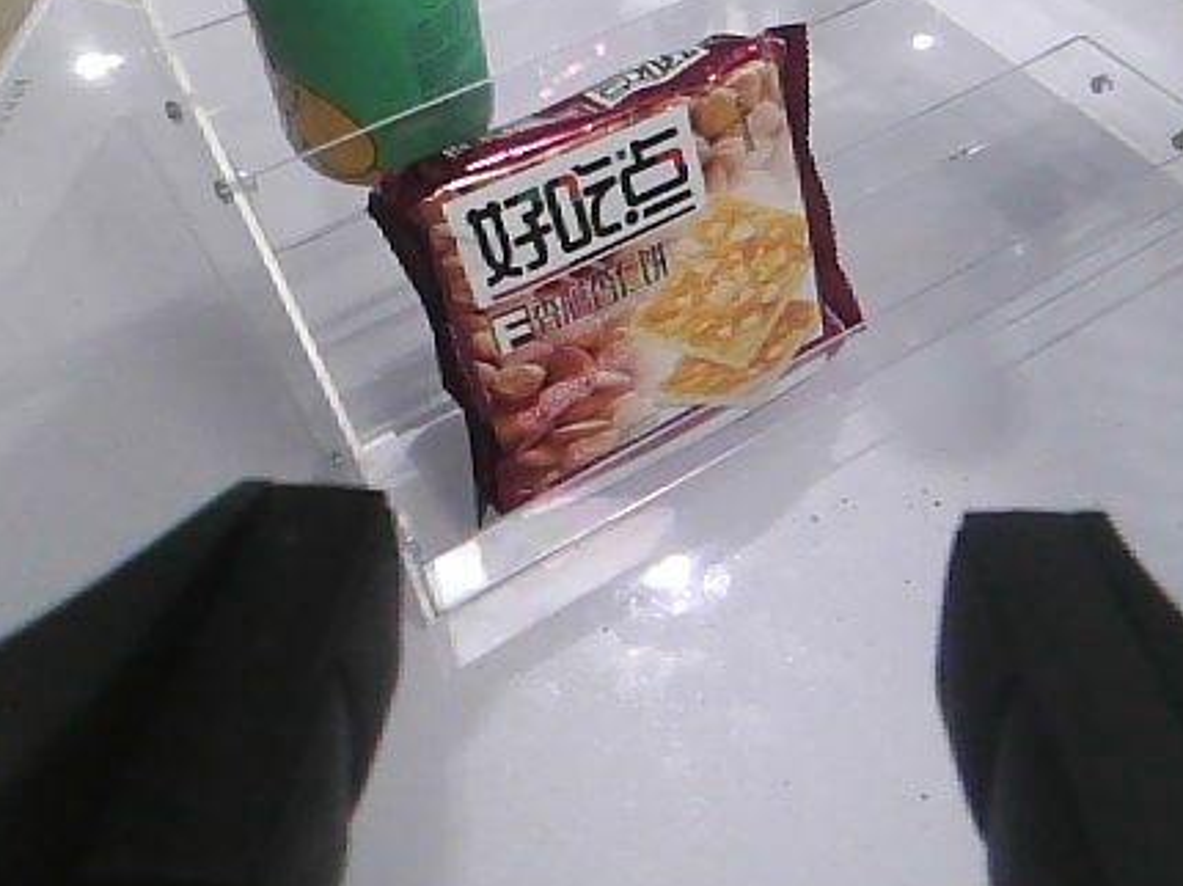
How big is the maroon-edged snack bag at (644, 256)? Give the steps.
Real size ≈ 13.6 cm
Edge pixels: (435, 346), (819, 182)
Size in pixels = √((819 - 435)² + (346 - 182)²) = 418 px
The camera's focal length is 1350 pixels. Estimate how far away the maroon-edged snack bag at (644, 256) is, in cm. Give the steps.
Depth = focal length · real size / size in pixels = 1350 · 13.6 / 418 = 43.9 cm
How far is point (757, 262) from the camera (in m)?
0.43
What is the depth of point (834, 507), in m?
0.45
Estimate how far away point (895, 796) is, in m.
0.38
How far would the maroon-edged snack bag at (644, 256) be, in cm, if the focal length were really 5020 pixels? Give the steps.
Depth = focal length · real size / size in pixels = 5020 · 13.6 / 418 = 163.3 cm
